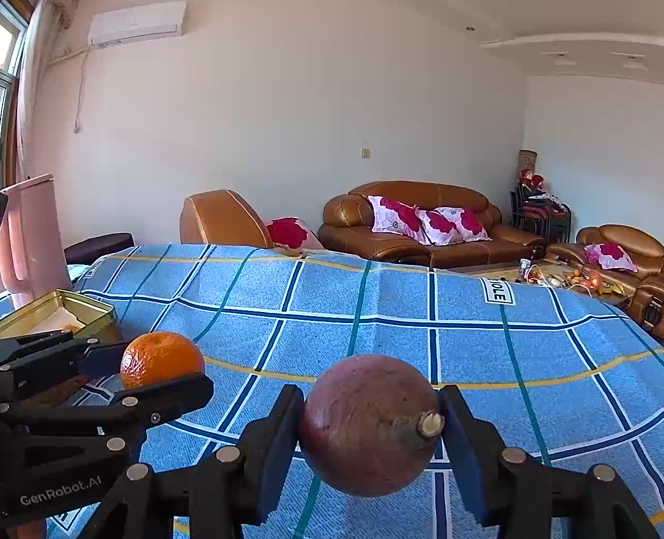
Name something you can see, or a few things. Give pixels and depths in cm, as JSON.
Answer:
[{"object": "stub stalk", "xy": [430, 424], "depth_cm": 8.1}, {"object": "tangerine", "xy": [160, 359], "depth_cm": 13.6}]

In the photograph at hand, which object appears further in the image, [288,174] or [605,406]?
[288,174]

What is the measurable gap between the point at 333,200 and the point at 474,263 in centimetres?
129.2

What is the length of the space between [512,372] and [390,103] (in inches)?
120.78

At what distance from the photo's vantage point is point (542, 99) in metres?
3.22

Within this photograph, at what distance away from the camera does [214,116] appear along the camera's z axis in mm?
2196

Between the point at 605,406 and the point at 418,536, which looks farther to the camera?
the point at 605,406

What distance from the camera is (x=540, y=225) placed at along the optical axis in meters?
3.08

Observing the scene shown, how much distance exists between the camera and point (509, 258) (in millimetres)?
2539

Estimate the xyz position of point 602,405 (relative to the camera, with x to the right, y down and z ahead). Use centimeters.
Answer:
(21.3, 10.2, 16.9)

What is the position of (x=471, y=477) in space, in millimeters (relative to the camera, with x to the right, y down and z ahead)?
(35, 52, 63)

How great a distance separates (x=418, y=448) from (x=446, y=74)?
148.10 inches

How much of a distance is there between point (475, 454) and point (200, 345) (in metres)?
0.29

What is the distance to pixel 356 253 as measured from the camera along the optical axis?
219.1cm

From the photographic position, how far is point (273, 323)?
1.078ft

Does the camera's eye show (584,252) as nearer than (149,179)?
No

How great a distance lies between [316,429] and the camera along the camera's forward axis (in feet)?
0.30

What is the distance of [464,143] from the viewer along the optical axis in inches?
127.65
